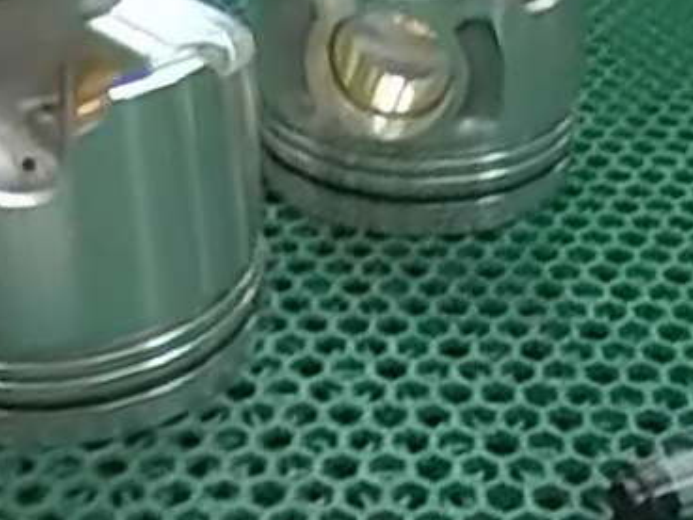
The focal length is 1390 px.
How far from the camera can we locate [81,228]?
13.12 inches

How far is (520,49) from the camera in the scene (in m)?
0.418

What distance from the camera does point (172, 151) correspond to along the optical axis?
0.327 meters

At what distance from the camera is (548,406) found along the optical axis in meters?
0.377

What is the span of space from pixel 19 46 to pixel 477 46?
0.133 meters

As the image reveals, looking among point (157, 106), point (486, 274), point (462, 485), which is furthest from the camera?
point (486, 274)

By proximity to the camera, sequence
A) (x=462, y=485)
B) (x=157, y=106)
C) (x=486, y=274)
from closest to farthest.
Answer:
(x=157, y=106), (x=462, y=485), (x=486, y=274)

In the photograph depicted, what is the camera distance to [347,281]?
42.4 centimetres

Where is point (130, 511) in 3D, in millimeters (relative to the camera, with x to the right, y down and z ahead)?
(-53, 62, 346)

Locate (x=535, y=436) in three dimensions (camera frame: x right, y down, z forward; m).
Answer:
(0.050, 0.047, 0.368)

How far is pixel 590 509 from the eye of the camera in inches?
13.55

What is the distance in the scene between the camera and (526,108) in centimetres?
43.5

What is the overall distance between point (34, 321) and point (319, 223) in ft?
0.422

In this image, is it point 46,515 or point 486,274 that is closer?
point 46,515

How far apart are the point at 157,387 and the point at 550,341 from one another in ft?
0.376

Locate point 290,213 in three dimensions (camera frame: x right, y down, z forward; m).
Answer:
(-0.018, -0.015, 0.454)

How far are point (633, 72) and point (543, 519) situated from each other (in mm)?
251

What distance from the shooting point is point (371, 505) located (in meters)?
0.345

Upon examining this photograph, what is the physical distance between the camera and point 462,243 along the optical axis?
0.439 metres

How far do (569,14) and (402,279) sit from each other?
0.097m

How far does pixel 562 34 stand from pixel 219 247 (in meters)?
0.138

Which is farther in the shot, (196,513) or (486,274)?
(486,274)
